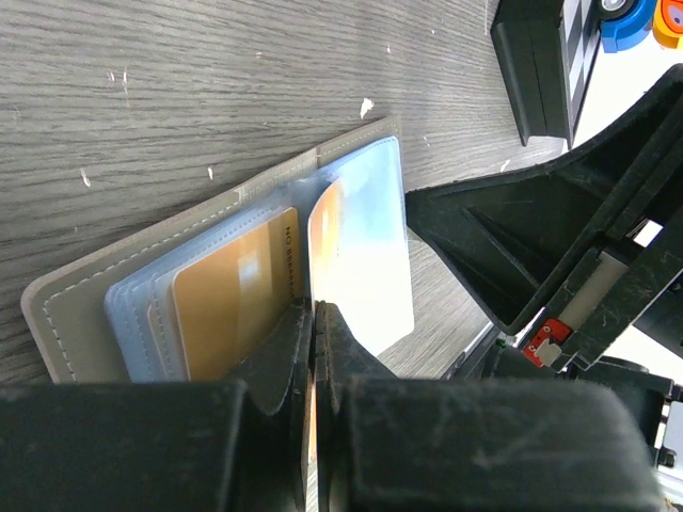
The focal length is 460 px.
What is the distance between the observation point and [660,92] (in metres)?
0.133

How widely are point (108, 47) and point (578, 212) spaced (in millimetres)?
148

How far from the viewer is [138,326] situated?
0.105m

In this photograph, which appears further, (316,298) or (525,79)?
(525,79)

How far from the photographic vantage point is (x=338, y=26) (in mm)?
158

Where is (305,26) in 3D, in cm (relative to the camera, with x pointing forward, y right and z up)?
(14.3, -1.1, 7.2)

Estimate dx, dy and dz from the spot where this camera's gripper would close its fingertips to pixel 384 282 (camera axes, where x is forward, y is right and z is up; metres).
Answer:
(0.057, 0.030, 0.007)

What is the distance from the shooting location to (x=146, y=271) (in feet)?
0.354

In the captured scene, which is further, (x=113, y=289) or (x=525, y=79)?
(x=525, y=79)

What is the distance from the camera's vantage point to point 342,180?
17.0 cm

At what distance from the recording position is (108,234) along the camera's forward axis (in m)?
0.102

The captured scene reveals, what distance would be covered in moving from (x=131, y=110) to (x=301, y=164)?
64 millimetres

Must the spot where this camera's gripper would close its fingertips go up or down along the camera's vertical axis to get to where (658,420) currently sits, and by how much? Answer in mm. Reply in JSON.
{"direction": "down", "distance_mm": 103}

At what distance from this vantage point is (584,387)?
3.5 centimetres

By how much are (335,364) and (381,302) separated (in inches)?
4.49

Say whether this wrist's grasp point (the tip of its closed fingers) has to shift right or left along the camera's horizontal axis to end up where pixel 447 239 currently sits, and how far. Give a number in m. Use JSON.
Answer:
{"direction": "right", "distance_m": 0.057}

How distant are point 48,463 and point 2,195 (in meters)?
0.072

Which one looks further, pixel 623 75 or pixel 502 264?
pixel 623 75

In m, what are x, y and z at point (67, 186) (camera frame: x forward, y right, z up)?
(0.092, -0.056, 0.014)

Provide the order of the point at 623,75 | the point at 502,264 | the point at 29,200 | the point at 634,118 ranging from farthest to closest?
the point at 623,75 → the point at 502,264 → the point at 634,118 → the point at 29,200

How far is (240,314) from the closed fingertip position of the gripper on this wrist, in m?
0.029

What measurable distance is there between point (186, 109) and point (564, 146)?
0.580m

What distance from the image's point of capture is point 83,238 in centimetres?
9.7

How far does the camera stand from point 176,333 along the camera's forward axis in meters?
0.111

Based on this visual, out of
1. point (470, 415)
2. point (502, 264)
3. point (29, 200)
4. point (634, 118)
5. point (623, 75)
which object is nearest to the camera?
point (470, 415)

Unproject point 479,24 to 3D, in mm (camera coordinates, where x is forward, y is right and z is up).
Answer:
(269, 80, 134)

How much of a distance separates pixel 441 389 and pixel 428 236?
0.181 meters
